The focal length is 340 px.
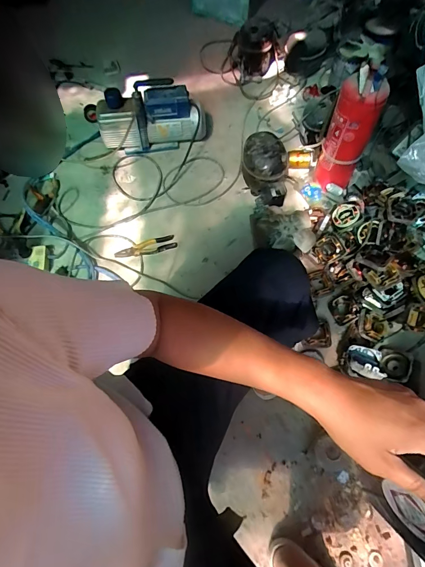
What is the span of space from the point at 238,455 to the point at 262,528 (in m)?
0.16

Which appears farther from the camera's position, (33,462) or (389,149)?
(389,149)

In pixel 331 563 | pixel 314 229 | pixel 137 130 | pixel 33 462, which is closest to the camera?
pixel 33 462

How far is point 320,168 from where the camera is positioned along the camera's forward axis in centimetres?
121.2

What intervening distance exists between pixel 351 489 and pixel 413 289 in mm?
543

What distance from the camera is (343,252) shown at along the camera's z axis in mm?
1012

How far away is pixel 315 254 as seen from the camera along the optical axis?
1064mm

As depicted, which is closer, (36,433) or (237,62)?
(36,433)

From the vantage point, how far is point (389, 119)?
4.074 ft

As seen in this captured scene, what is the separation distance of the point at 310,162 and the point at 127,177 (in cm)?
66.9

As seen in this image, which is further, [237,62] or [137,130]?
[237,62]

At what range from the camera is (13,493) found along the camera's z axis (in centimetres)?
18.6

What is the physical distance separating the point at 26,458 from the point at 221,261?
0.97 metres

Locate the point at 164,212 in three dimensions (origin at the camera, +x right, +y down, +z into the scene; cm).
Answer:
(-16.6, -24.3, 117.1)

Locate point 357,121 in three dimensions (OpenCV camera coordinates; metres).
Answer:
(0.413, -0.462, 0.970)

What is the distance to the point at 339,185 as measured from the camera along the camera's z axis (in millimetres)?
1201

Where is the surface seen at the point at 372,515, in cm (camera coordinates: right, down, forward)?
(36.7, 53.4, 78.6)

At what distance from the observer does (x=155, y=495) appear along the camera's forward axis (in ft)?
1.09

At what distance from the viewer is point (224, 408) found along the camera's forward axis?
53.5 cm

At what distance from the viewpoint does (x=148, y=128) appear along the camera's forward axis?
1.23 m

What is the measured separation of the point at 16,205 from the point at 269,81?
3.750 feet

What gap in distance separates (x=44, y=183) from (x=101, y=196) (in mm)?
200

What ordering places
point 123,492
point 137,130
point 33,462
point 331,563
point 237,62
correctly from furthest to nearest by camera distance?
1. point 237,62
2. point 137,130
3. point 331,563
4. point 123,492
5. point 33,462
